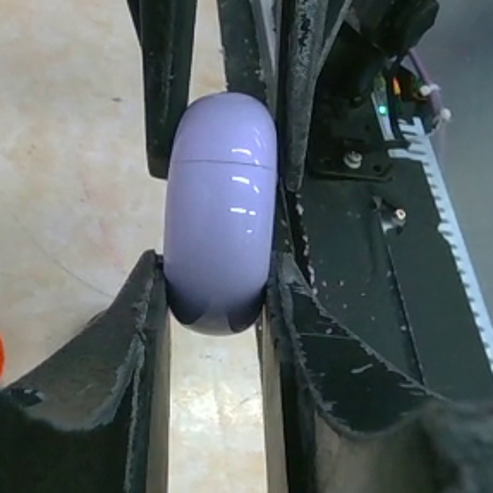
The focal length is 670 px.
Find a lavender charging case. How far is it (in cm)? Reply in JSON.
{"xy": [220, 191], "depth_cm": 11.8}
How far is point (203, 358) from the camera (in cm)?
38.2
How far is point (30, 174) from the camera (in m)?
0.421
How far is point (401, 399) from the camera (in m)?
0.073
